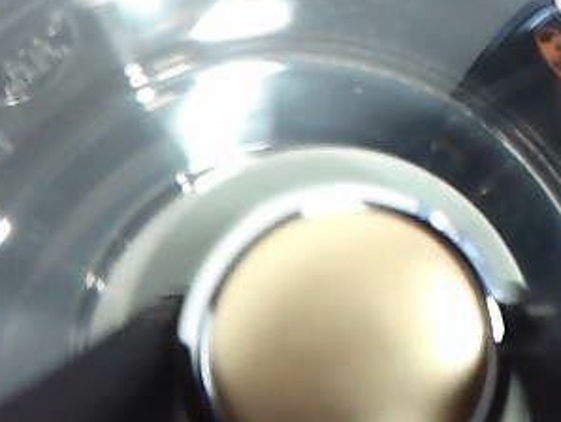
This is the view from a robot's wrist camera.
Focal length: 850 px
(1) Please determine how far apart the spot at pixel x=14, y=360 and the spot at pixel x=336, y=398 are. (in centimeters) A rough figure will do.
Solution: 12cm
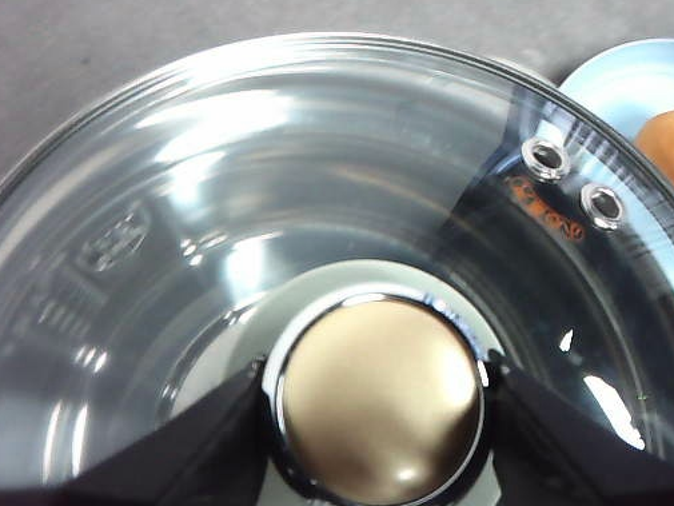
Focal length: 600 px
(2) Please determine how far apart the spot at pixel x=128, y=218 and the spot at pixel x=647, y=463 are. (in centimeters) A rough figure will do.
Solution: 14cm
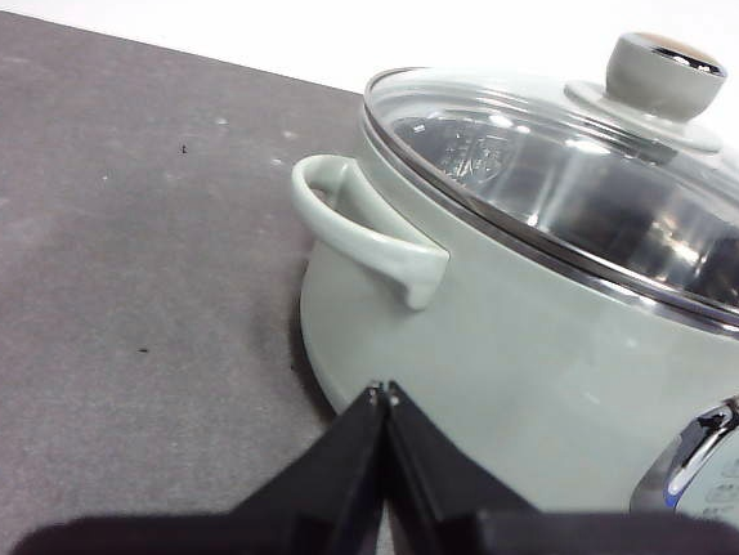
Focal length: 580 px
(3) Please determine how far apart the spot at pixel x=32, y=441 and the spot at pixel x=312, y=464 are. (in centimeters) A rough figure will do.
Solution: 20cm
